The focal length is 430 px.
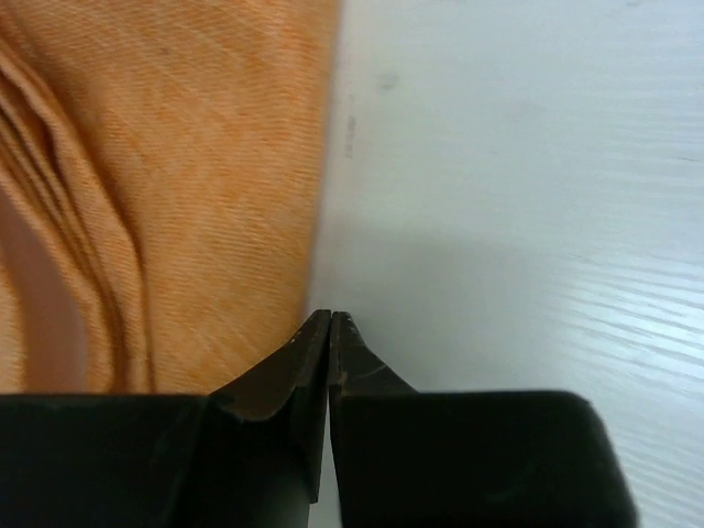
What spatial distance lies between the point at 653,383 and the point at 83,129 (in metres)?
0.225

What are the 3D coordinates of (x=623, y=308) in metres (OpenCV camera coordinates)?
(0.073, 0.010, 0.116)

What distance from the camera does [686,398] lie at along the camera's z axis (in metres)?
0.108

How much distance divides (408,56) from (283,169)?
0.199ft

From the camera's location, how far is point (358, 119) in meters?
0.155

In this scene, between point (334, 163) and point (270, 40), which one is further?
point (334, 163)

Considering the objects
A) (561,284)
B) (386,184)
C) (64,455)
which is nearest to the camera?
(64,455)

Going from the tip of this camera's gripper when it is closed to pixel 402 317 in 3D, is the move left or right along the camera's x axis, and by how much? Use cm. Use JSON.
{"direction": "right", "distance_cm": 2.1}

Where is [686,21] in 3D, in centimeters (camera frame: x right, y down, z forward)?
(9.5, -7.1, 12.2)

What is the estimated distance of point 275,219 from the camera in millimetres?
145

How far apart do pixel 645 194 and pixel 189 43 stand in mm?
151

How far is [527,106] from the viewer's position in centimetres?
13.5

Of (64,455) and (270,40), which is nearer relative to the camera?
(64,455)

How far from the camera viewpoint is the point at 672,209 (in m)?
0.115

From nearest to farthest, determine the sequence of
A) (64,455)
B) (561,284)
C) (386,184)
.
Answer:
1. (64,455)
2. (561,284)
3. (386,184)

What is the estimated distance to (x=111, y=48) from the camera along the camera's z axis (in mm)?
163

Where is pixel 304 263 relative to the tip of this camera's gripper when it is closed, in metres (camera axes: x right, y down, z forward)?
(-0.012, -0.019, 0.001)

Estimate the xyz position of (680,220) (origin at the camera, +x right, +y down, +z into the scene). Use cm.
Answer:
(8.7, -1.3, 11.3)

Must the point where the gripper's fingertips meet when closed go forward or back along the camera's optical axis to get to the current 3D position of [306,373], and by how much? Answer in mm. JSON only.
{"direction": "back", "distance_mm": 62}

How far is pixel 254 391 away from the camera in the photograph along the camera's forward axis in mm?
77

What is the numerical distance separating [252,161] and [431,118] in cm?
6.3

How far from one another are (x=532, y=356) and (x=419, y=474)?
0.103 meters

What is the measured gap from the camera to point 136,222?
0.170m

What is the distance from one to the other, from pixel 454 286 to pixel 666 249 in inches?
2.23

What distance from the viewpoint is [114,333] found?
0.154 m

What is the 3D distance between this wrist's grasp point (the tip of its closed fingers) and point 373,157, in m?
0.057
